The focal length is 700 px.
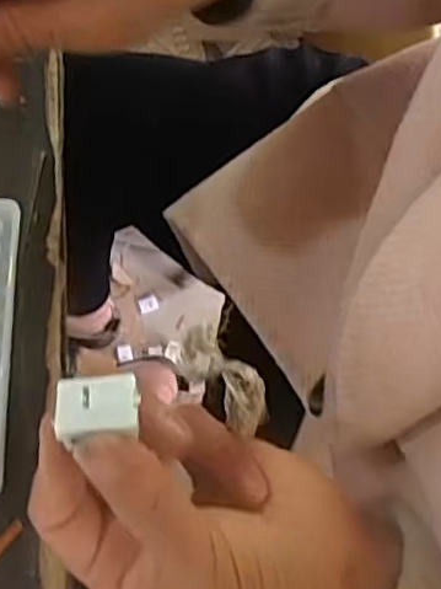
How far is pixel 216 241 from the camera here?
0.423 m

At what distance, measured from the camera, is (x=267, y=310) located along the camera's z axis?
0.409 metres

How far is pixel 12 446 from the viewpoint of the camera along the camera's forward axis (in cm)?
33.0

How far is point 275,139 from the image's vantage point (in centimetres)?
44.3

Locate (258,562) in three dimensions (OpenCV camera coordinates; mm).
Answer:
(10, 81, 250)

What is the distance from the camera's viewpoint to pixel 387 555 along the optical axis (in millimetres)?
281

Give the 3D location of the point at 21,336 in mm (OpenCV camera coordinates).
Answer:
(-95, 19, 334)

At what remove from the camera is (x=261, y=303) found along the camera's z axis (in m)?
0.411

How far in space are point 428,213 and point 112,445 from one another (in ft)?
0.414

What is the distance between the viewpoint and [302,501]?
0.279 meters

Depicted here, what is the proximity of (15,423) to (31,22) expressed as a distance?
7.17 inches

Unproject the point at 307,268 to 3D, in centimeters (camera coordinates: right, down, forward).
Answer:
(4.9, -1.8, 42.5)

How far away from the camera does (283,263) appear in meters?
0.423

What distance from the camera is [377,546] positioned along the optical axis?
0.924ft
